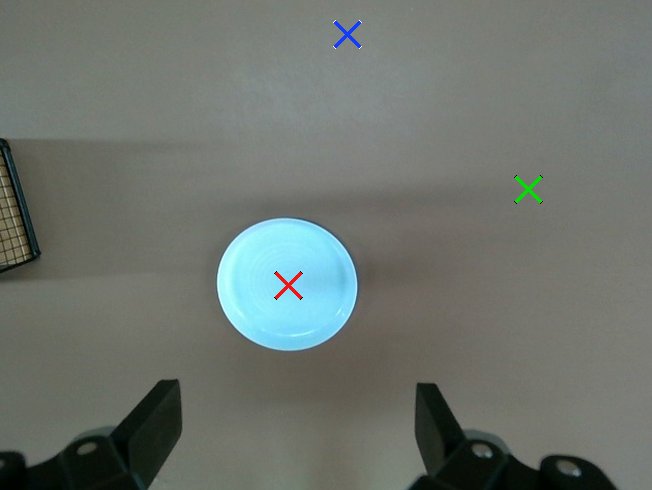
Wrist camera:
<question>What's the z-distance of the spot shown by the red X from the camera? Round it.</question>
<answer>0.55 m</answer>
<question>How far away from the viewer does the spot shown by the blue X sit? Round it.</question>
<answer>0.47 m</answer>
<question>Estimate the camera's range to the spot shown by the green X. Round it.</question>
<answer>0.51 m</answer>
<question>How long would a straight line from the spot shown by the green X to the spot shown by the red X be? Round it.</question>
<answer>0.34 m</answer>
